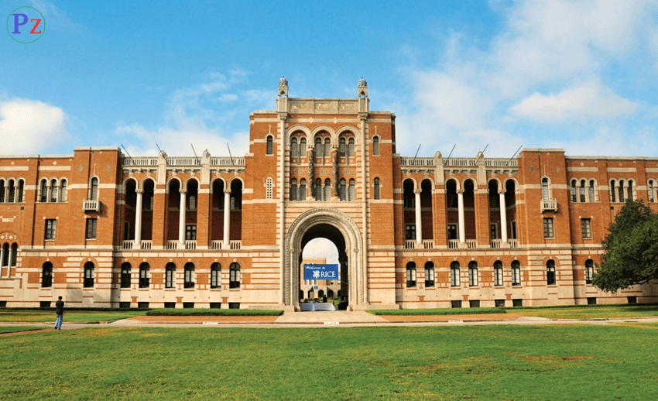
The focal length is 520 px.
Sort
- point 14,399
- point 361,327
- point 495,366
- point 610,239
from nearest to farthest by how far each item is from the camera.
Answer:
point 14,399 → point 495,366 → point 361,327 → point 610,239

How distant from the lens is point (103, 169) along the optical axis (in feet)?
172

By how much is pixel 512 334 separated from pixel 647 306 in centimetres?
3060

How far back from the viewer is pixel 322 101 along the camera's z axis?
53.2 m

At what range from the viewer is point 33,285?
51094 mm

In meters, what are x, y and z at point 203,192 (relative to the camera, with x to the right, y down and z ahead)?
(-12.87, -0.83, 52.94)

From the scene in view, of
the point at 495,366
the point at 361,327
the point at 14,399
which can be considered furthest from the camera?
the point at 361,327

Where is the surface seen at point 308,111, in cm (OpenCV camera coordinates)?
(-210, -906, 5291)

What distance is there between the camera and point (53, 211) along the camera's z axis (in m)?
52.8

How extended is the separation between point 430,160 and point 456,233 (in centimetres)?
855

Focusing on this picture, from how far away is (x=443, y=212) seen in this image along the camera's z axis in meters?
53.7

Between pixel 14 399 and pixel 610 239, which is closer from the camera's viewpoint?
pixel 14 399

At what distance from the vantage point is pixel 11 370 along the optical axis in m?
16.4

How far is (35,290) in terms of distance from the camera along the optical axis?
50969 millimetres

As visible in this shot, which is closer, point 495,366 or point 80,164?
point 495,366

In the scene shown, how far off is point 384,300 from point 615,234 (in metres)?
22.7

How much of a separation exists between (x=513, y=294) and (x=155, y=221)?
37263 mm

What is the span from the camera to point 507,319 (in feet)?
125

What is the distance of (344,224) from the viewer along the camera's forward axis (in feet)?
169

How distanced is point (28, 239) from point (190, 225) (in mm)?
15772

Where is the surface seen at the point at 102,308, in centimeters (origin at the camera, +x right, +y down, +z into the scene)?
(-2198, 1048, 5025)

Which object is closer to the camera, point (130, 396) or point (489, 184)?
point (130, 396)

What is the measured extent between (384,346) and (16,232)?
4507 centimetres
